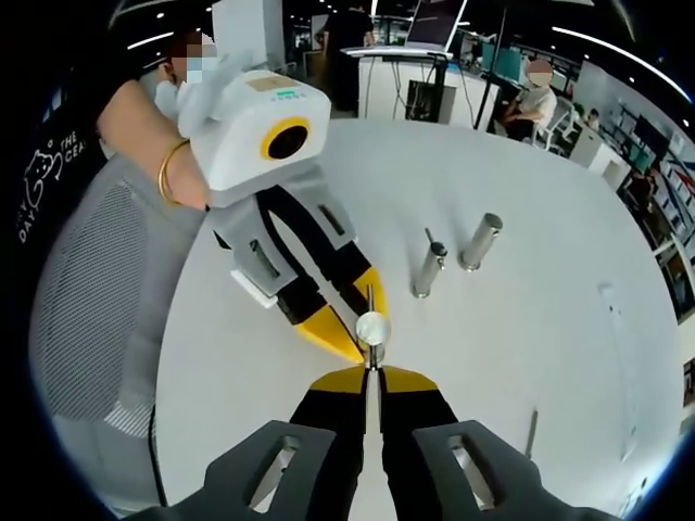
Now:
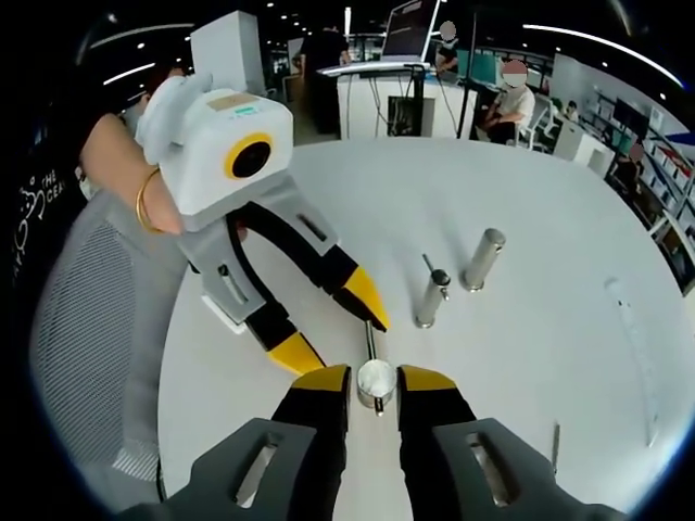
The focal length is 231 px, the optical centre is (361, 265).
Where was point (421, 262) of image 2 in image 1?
[423, 235]
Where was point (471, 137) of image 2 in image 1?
[489, 129]
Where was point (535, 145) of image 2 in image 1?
[552, 147]
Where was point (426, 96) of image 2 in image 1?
[447, 84]
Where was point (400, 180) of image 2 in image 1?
[412, 162]
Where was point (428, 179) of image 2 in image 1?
[439, 164]
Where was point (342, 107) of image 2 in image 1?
[362, 87]
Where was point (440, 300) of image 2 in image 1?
[436, 271]
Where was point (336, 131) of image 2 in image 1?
[353, 109]
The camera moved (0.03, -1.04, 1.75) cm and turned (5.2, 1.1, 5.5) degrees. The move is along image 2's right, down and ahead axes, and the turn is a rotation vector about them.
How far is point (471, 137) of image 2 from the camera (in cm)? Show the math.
Match in image 1: (489, 129)
Lens distortion: too large to triangulate
Depth by eye ≈ 178.6 cm
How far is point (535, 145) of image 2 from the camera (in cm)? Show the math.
Match in image 1: (552, 147)
Lens distortion: too large to triangulate
Depth by eye ≈ 227.0 cm
